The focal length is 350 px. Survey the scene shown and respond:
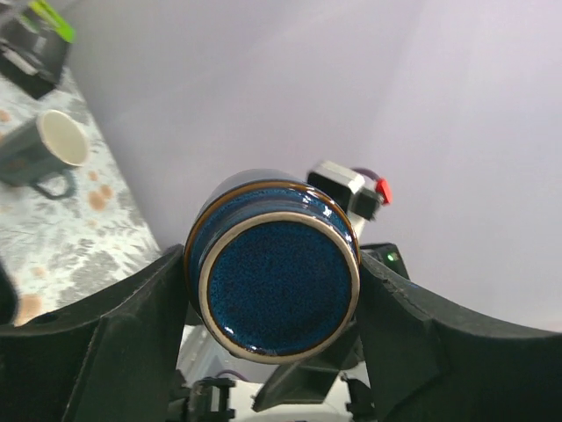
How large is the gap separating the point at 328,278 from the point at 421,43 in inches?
26.22

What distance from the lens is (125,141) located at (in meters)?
0.77

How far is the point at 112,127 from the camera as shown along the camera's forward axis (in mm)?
761

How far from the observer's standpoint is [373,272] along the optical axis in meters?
0.11

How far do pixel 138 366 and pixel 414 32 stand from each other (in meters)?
0.71

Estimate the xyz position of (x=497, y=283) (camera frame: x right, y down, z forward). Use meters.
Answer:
(0.474, 0.147, 0.723)

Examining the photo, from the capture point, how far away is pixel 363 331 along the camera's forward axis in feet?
0.39

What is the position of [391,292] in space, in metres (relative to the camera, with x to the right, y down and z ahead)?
(0.032, 0.021, 0.093)

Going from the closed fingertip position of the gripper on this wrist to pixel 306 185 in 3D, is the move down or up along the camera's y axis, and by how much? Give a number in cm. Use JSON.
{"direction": "up", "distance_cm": 2.8}

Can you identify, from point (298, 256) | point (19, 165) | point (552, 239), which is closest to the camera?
point (298, 256)

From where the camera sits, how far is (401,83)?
64.9 cm

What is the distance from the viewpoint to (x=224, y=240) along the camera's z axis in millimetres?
100

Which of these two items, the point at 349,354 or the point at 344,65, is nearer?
the point at 349,354

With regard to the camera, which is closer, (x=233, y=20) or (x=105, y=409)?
(x=105, y=409)

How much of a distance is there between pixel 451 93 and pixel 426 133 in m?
0.08

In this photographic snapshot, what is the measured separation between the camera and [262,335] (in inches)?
4.30

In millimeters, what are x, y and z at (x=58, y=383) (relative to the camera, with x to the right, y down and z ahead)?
(-36, 28, 57)

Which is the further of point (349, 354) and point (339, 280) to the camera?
point (349, 354)

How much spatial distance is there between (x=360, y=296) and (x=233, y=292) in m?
0.04

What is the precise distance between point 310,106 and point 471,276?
495 mm

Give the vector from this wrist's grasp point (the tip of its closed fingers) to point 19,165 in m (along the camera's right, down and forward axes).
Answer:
(-0.344, -0.084, 0.312)

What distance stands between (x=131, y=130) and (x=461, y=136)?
0.69 meters

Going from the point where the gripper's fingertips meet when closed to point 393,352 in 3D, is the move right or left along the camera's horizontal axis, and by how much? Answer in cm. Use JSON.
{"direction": "right", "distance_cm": 3.2}

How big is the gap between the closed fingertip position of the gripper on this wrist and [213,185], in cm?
63.6

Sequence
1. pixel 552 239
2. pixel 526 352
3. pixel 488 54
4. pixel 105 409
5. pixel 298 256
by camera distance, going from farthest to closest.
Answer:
pixel 552 239
pixel 488 54
pixel 298 256
pixel 105 409
pixel 526 352

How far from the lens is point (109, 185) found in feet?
2.29

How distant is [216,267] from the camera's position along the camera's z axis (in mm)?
102
